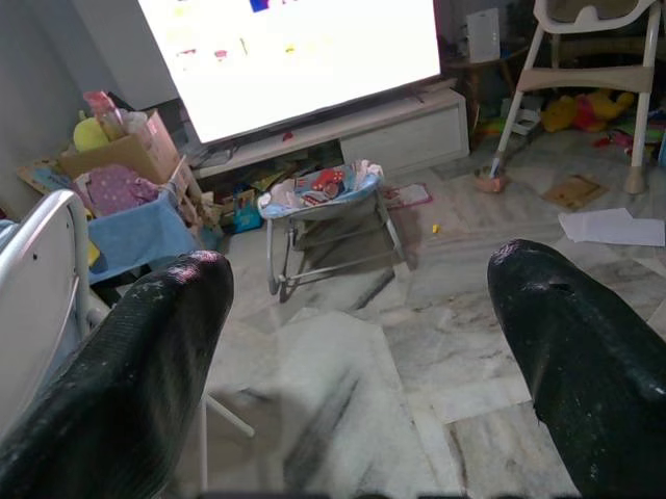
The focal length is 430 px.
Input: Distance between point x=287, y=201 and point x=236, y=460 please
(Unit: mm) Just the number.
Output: 833
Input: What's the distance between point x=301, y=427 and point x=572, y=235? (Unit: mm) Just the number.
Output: 994
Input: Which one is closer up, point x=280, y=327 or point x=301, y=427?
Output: point x=301, y=427
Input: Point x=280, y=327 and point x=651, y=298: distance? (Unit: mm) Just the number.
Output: 1002
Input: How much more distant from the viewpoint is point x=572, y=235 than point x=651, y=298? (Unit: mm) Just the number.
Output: 264
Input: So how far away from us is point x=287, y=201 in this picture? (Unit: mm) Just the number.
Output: 1494
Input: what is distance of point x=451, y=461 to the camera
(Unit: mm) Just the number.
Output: 871
